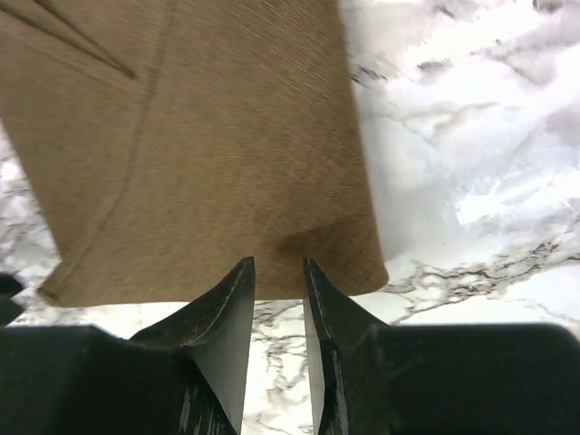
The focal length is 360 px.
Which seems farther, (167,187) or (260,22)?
(167,187)

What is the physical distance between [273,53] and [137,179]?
0.335ft

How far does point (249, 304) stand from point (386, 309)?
0.086 meters

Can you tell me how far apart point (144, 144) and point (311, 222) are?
101 millimetres

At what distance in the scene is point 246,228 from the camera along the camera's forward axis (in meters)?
0.182

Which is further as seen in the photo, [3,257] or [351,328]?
[3,257]

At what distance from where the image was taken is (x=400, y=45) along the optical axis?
14.4 cm

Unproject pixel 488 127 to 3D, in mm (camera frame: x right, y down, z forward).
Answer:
(80, -37, 144)

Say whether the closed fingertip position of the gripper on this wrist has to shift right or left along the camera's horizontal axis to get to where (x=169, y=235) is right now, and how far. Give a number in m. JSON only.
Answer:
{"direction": "left", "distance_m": 0.062}

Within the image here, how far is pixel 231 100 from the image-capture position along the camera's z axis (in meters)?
0.168

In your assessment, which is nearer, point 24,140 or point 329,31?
point 329,31

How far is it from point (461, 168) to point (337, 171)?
0.053 metres

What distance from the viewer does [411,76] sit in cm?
14.7

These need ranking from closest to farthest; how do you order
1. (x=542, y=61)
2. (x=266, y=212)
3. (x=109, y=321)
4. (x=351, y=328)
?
(x=351, y=328) → (x=542, y=61) → (x=266, y=212) → (x=109, y=321)

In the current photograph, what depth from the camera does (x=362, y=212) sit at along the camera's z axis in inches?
6.51

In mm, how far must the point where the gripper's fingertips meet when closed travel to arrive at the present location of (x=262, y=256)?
34

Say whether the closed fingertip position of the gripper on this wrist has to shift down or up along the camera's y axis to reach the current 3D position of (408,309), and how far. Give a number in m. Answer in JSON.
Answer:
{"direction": "down", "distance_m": 0.027}

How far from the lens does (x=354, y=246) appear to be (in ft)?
0.563

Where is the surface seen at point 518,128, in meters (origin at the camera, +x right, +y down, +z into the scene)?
(0.090, -0.036, 0.140)

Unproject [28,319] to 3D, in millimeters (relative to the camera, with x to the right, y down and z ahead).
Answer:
(-228, 86, 303)

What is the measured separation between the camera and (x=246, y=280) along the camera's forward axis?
0.406ft

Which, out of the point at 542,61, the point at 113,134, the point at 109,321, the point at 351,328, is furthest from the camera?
the point at 109,321

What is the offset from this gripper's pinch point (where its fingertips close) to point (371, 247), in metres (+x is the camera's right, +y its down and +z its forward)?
(0.044, -0.006, 0.022)

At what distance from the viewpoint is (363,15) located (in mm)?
145

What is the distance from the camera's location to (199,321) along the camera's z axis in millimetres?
83

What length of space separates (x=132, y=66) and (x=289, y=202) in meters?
0.110
